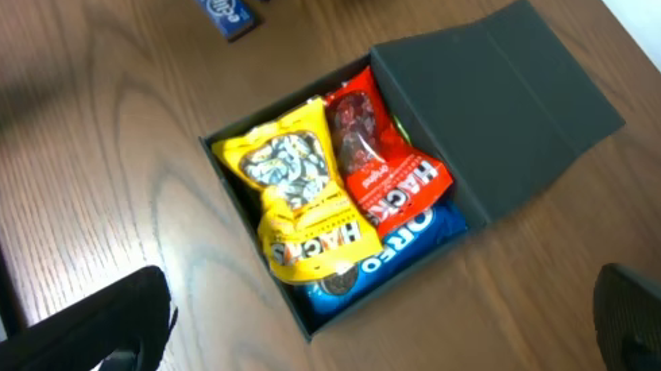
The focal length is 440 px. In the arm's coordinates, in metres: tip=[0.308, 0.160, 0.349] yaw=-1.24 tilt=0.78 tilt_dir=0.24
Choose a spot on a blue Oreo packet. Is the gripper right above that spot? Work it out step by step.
Blue Oreo packet: pixel (437, 224)
Where the gripper would land: (344, 298)
Offset right in the image ≈ 0.087 m
Offset up in the image ≈ 0.068 m
Image right, in the arm's axes = (cos(yaw), sin(yaw)) = (cos(-1.24), sin(-1.24)) = (0.325, -0.946)
Image up, in the arm's axes = (-sin(yaw), cos(yaw)) = (0.946, 0.325)
Move = offset right * image right + offset up * image up = 0.087 * (0.325, -0.946) + 0.068 * (0.946, 0.325) = (0.093, -0.060) m
Goal = tip + move = (0.308, 0.160) + (0.093, -0.060) = (0.401, 0.100) m
Length of the move = sqrt(0.093^2 + (-0.060)^2) = 0.111 m
Lined up (within 0.02 m)? 0.111 >= 0.02, so no
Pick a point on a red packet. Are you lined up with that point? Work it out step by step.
Red packet: pixel (398, 180)
Where the gripper would land: (344, 298)
Offset right in the image ≈ 0.045 m
Offset up in the image ≈ 0.104 m
Image right, in the arm's axes = (cos(yaw), sin(yaw)) = (cos(-1.24), sin(-1.24)) = (0.325, -0.946)
Image up, in the arm's axes = (-sin(yaw), cos(yaw)) = (0.946, 0.325)
Move = offset right * image right + offset up * image up = 0.045 * (0.325, -0.946) + 0.104 * (0.946, 0.325) = (0.113, -0.009) m
Goal = tip + move = (0.308, 0.160) + (0.113, -0.009) = (0.421, 0.151) m
Length of the move = sqrt(0.113^2 + (-0.009)^2) = 0.113 m
Lined up (within 0.02 m)? 0.113 >= 0.02, so no
